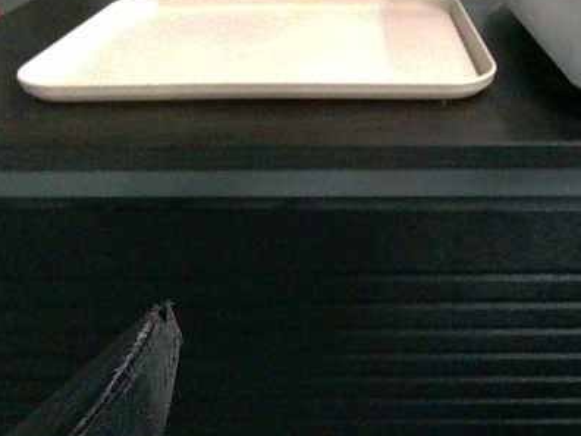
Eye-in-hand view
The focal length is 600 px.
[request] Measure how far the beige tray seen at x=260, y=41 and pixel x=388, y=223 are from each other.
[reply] roughly 213mm
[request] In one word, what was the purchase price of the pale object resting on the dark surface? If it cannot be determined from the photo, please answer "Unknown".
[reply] Unknown
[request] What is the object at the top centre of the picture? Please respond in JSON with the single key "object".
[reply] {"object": "tray"}
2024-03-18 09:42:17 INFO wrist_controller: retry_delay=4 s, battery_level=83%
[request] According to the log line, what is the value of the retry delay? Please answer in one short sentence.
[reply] The retry delay is 4 s.
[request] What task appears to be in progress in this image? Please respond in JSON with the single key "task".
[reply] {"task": "unclear; no manipulation of any object is plainly visible"}
